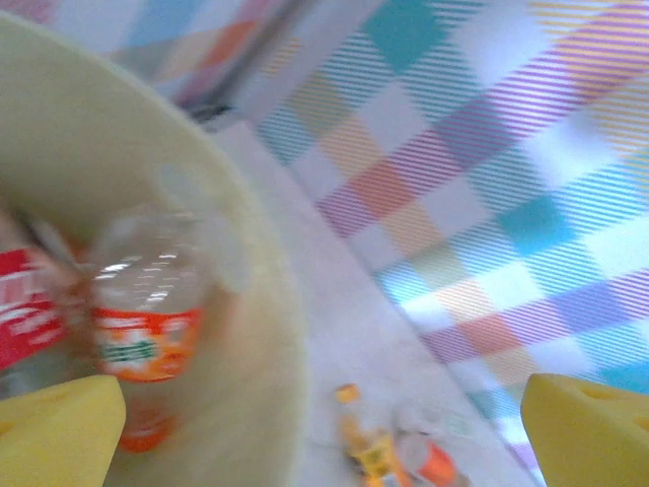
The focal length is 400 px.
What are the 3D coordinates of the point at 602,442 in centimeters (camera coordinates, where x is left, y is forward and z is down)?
(-4.9, 6.8, 3.4)

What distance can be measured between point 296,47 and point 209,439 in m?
0.569

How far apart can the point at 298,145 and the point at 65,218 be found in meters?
0.486

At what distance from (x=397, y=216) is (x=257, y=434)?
1.803 ft

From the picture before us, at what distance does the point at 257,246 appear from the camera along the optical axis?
0.220m

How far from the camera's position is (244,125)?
696 mm

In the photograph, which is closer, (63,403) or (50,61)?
(63,403)

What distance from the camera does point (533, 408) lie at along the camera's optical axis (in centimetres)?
8.9

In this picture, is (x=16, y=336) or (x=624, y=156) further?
(x=624, y=156)

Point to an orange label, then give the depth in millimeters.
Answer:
(142, 325), 205 millimeters

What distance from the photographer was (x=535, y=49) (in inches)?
19.25

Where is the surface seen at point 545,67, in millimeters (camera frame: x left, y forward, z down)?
(-284, 495, -223)

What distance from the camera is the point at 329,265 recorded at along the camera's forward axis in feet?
2.305

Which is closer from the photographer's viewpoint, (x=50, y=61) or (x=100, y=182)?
(x=50, y=61)

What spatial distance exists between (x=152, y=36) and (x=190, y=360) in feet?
1.065

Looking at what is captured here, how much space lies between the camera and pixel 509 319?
714 mm

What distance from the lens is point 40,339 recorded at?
0.175 meters

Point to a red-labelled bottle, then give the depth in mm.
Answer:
[22,317], 169 mm

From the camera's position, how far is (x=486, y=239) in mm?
651
